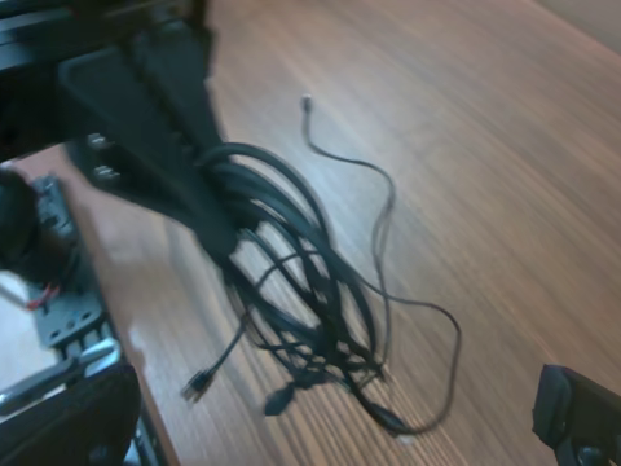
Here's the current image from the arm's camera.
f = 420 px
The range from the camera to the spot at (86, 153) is 16.8 centimetres.
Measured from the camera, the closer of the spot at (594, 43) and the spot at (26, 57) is the spot at (26, 57).
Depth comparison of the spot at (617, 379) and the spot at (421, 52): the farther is the spot at (421, 52).
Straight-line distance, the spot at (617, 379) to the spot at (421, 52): 48.8 centimetres.
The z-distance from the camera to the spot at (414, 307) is 43.3 centimetres.
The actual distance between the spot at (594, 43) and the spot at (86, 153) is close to 67.5 centimetres.
